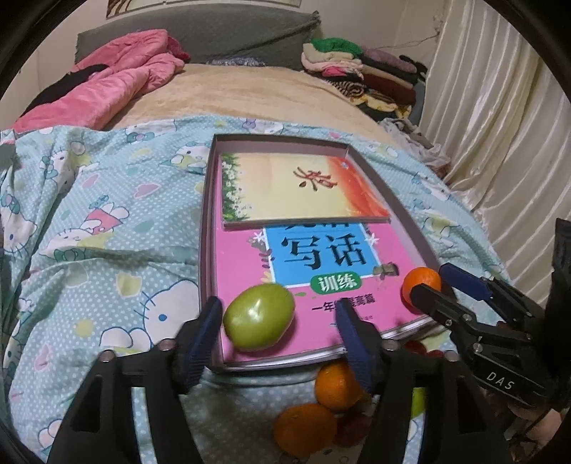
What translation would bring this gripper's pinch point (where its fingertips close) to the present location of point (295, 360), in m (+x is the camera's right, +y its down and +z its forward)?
(0.009, 0.037, -0.008)

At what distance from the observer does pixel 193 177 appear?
0.249 meters

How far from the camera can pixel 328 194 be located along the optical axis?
0.843ft

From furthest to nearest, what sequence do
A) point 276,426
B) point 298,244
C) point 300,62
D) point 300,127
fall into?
point 300,62, point 300,127, point 298,244, point 276,426

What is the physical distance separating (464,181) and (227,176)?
1.451 metres

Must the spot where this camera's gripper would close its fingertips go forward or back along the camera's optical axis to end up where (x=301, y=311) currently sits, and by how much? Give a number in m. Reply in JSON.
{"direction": "forward", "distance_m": 0.038}

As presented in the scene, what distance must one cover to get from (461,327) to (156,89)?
1.015 m

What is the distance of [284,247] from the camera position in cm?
20.6

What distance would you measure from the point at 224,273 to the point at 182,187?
0.412 feet

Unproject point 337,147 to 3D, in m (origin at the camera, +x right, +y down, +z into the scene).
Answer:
(0.094, -0.162, 0.334)

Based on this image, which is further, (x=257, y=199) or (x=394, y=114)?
(x=394, y=114)

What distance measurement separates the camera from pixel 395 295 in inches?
7.45

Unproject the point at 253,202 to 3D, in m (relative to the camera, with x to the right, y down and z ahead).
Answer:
(-0.029, -0.044, 0.226)

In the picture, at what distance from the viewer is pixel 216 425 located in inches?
3.83

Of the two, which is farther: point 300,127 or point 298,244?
point 300,127

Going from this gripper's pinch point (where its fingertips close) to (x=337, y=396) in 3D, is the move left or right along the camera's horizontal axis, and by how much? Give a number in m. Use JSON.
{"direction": "right", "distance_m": 0.035}

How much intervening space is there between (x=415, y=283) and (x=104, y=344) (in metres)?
0.262

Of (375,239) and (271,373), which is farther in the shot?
(375,239)

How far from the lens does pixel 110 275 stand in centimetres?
15.5

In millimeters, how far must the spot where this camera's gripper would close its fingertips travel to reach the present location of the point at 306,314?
46

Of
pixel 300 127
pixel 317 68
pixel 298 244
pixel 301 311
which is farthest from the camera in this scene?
pixel 317 68

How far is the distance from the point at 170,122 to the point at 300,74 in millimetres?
1210

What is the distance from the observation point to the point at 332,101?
68.6 cm

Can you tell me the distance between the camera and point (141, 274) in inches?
6.45

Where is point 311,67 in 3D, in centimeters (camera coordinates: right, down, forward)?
(23.1, -135.4, 127.4)

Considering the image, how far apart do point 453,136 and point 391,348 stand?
1769mm

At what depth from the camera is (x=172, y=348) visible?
67 millimetres
